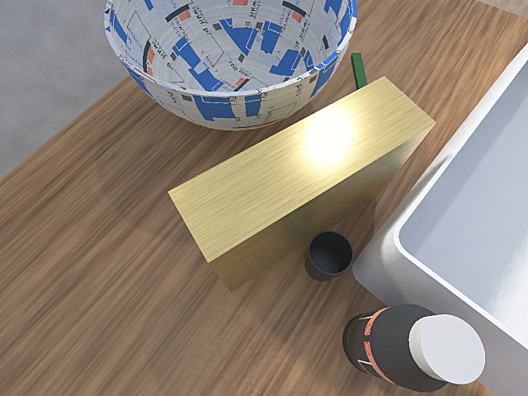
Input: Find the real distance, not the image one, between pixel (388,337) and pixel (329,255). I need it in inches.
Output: 4.5
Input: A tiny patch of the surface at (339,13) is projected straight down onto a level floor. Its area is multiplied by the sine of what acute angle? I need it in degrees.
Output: 11
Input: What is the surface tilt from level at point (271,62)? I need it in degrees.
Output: 41
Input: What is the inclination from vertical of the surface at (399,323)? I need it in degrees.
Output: 23
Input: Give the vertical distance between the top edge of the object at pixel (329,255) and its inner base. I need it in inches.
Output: 1.5
